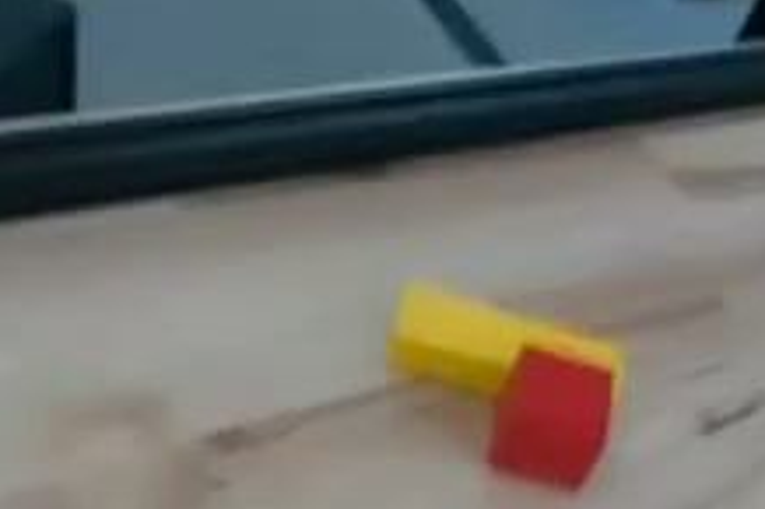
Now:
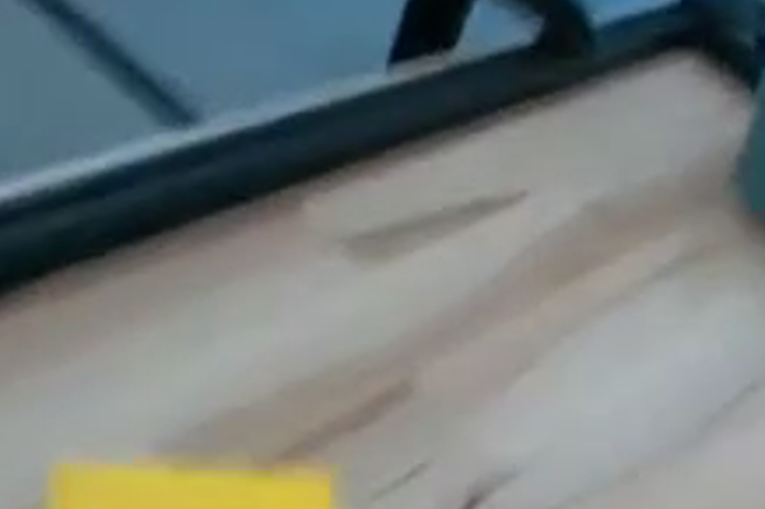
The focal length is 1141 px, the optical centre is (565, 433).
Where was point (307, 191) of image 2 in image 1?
[652, 128]
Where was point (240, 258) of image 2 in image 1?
[588, 171]
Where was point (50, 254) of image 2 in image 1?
[441, 136]
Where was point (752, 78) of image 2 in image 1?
out of view
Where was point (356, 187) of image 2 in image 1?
[694, 133]
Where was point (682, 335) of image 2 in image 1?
out of view
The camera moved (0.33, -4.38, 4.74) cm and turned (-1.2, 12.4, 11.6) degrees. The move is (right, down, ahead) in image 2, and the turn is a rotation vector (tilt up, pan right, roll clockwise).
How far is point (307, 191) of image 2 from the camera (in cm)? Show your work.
Same point in image 1: (652, 128)
Lens distortion: small
With the camera's turn undone = (652, 128) rotated by (1.2, -12.4, -11.6) degrees = (338, 112)
Disparity in y = 112 - 191 = -79 px
Pixels from centre = 112 - 433 = -321 px
Depth = (focal length · move down - pixels from centre · move ahead) / disparity = (1141 · (-4.38) - (-321) · 4.74) / (-79) = (-4997.58 - (-1521.54)) / (-79) = -3476.04 / (-79) = 44.0 cm
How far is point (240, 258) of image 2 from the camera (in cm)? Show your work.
Same point in image 1: (588, 171)
Lens distortion: small
With the camera's turn undone = (588, 171) rotated by (1.2, -12.4, -11.6) degrees = (281, 165)
Disparity in y = 165 - 258 = -93 px
Pixels from centre = 165 - 433 = -268 px
Depth = (focal length · move down - pixels from centre · move ahead) / disparity = (1141 · (-4.38) - (-268) · 4.74) / (-93) = (-4997.58 - (-1270.32)) / (-93) = -3727.26 / (-93) = 40.1 cm
